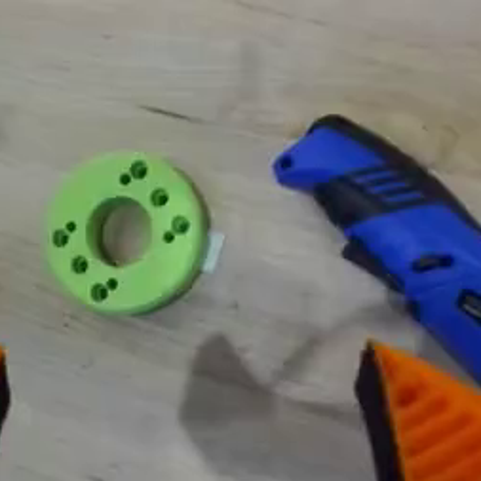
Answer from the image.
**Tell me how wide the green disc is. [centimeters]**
9.0 centimetres

